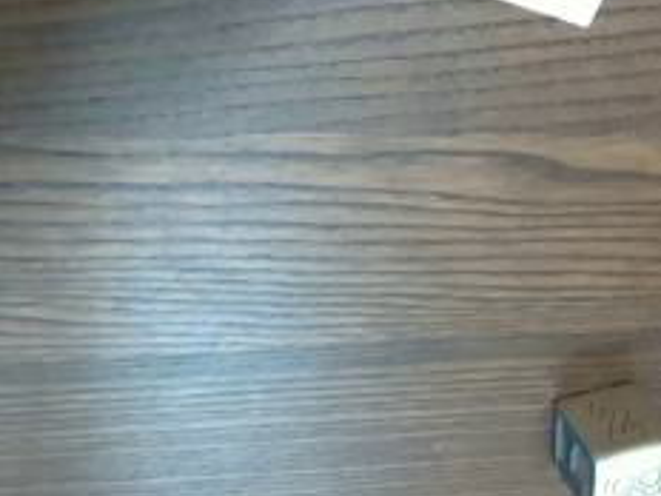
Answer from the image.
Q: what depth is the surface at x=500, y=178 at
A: It's roughly 27.7 centimetres from the lens.
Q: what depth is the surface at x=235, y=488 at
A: It's roughly 31.8 centimetres from the lens.
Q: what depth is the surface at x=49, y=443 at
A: It's roughly 28.8 centimetres from the lens.
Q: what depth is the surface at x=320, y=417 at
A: It's roughly 31.0 centimetres from the lens.
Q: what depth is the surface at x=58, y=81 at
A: It's roughly 22.8 centimetres from the lens.
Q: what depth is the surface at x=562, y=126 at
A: It's roughly 27.3 centimetres from the lens.
